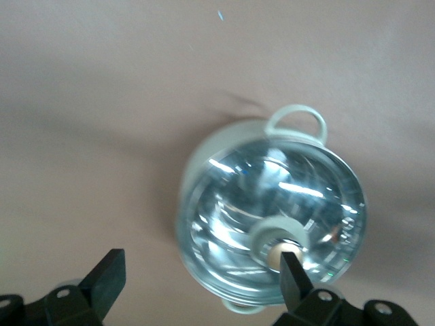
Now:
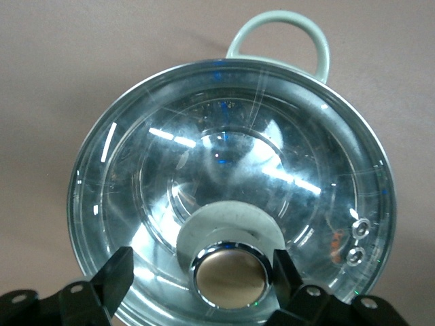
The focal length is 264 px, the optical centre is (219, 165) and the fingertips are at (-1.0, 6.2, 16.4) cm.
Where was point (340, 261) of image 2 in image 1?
[336, 241]
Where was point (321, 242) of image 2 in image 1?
[322, 231]
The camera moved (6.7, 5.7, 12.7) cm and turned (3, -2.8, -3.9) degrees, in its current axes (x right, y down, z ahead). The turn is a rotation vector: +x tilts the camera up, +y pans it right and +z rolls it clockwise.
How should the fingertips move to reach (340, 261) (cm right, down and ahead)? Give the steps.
Match in image 1: (336, 241)
Lens distortion: small
Corrected for the turn = (336, 241) rotated by (-3, 2.8, 3.9) degrees = (348, 267)
Shift in x = 348 - 340 = 8 px, too small to triangulate
Estimated depth ≈ 20.7 cm
Right of the camera = (x - centre x) × depth / focal length = (340 - 219) × 20.7 / 264 = 9.5 cm
Down from the camera = (y - centre y) × depth / focal length = (261 - 165) × 20.7 / 264 = 7.5 cm
From the fingertips = (right, down, depth) - fingertips = (9.5, 7.5, 20.7) - (-1.0, 6.2, 16.4) = (10.5, 1.3, 4.3) cm
Between the fingers? no
